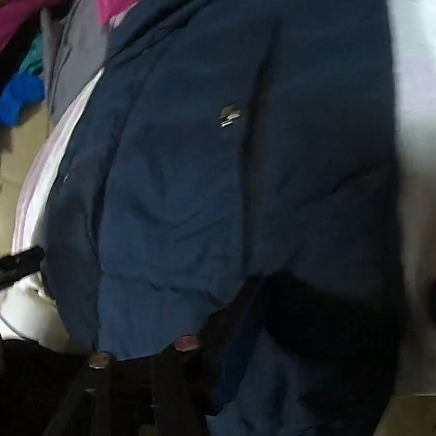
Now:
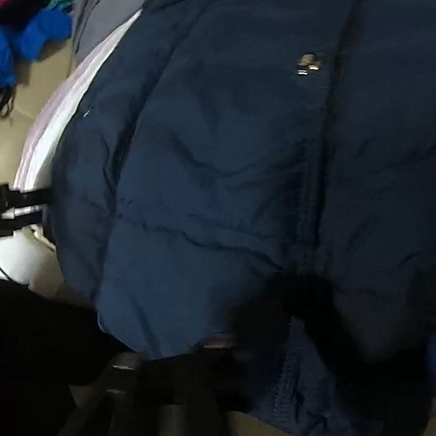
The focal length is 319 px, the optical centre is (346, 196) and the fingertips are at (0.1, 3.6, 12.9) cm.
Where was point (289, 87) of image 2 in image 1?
[214, 141]
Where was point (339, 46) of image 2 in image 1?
[254, 93]
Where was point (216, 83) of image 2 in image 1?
[160, 143]
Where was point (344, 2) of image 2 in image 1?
[257, 46]
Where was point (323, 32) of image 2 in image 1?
[240, 82]
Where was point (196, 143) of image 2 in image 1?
[150, 200]
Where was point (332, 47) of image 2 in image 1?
[247, 96]
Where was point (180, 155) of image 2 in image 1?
[138, 213]
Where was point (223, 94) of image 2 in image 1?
[166, 154]
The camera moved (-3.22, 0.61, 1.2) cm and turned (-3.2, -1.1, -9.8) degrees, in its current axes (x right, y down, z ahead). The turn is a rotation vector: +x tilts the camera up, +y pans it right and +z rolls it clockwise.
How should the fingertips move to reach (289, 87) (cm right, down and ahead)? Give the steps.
In image 1: (214, 141)
Lens distortion: too large to triangulate
Depth by eye ≈ 13.4 cm
Right of the camera ≈ -2.5 cm
Down from the camera ≈ -4.8 cm
From the fingertips = (right, down, depth) − fingertips = (-2.5, -4.8, 13.4) − (0.1, 3.6, 12.9) = (-2.6, -8.4, 0.5) cm
Would the fingertips close on that exact spot? no
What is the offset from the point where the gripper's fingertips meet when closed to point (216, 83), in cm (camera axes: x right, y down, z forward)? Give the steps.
In image 1: (160, 143)
Lens distortion: too large to triangulate
Depth by eye ≈ 15.1 cm
Right of the camera ≈ -6.9 cm
Down from the camera ≈ -6.0 cm
From the fingertips = (right, down, depth) − fingertips = (-6.9, -6.0, 15.1) − (0.1, 3.6, 12.9) = (-7.0, -9.6, 2.2) cm
Would the fingertips close on that exact spot? no
